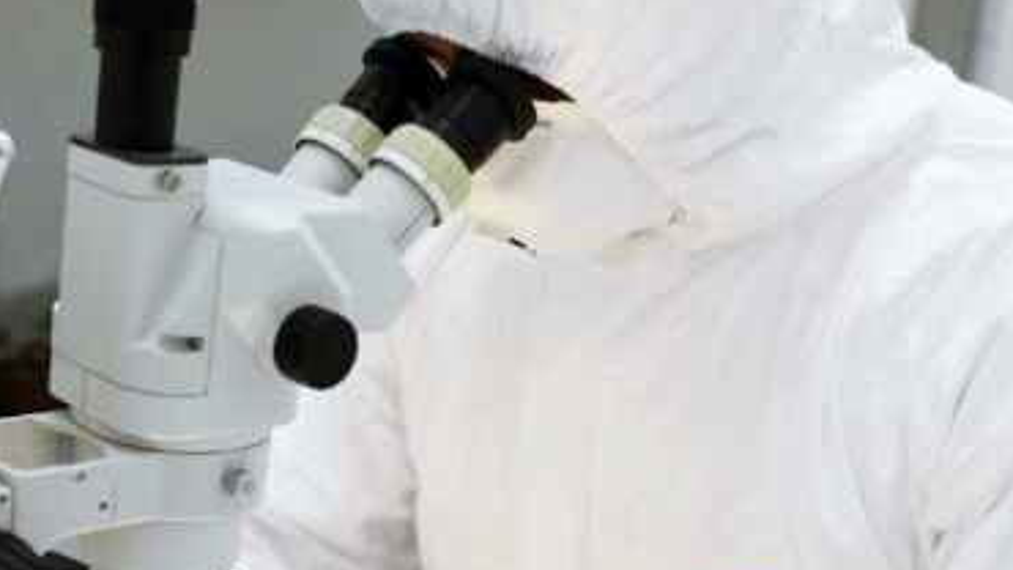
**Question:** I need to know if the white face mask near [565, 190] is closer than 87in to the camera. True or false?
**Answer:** True.

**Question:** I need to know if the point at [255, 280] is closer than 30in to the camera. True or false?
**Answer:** False.

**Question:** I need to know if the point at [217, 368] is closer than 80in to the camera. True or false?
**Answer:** True.

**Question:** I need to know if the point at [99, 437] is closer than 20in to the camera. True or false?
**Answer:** False.

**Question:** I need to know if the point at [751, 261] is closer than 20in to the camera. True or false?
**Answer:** False.

